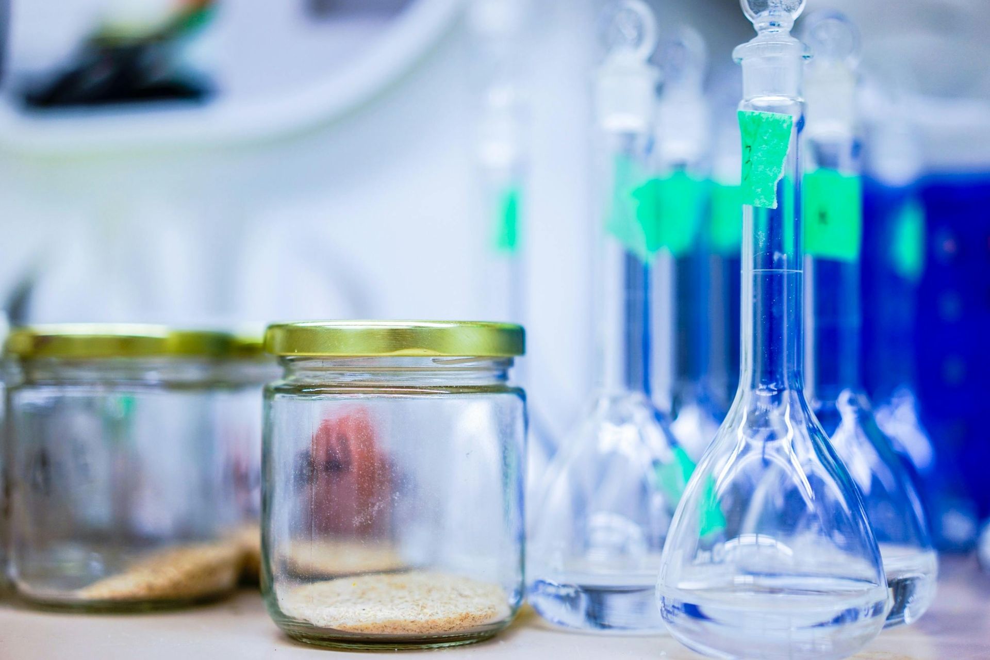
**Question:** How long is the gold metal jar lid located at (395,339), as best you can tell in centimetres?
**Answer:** 8.1 centimetres

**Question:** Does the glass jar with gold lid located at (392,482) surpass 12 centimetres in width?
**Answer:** no

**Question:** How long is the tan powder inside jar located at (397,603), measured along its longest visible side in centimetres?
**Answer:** 7.1 centimetres

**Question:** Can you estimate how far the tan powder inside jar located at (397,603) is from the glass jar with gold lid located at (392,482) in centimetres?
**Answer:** 3.7 centimetres

